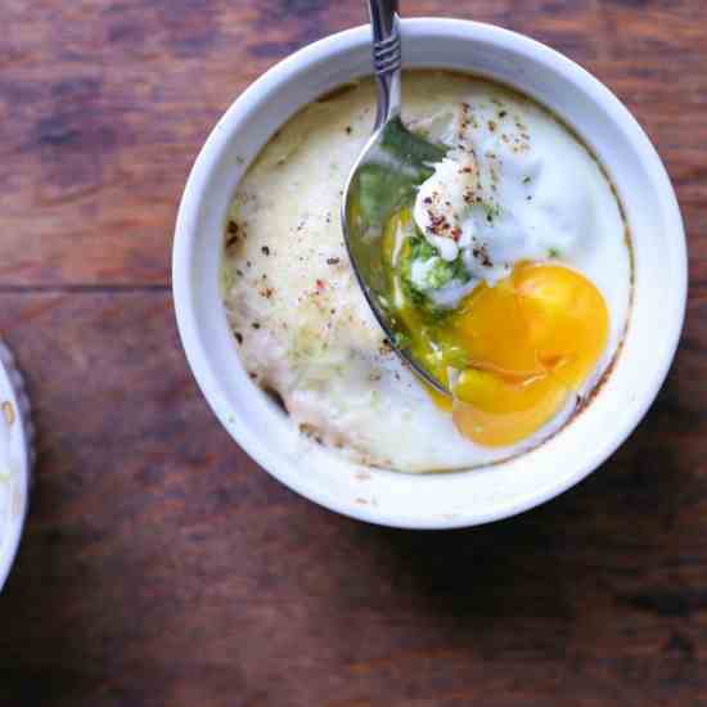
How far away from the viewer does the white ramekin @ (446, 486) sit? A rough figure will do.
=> 29 cm
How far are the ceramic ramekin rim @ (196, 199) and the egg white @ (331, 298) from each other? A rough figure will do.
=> 3 cm
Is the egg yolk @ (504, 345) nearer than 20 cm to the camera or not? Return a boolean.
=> false
